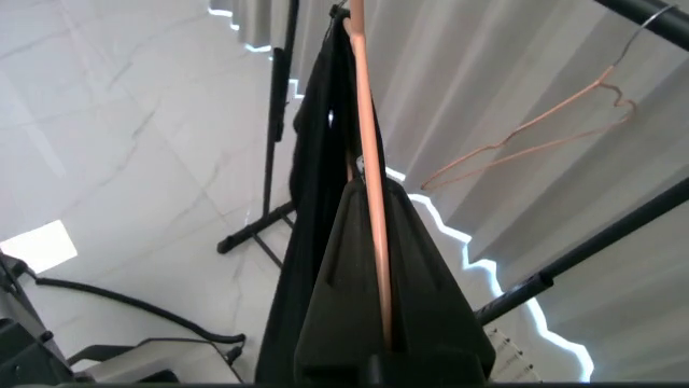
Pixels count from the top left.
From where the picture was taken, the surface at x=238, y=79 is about 180.0 cm away.
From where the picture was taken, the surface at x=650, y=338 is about 106.2 cm away.
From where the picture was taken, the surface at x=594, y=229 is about 104.8 cm away.
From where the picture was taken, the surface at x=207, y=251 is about 124.7 cm away.
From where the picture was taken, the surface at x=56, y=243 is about 114.6 cm away.
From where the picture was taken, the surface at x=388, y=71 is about 140.4 cm away.
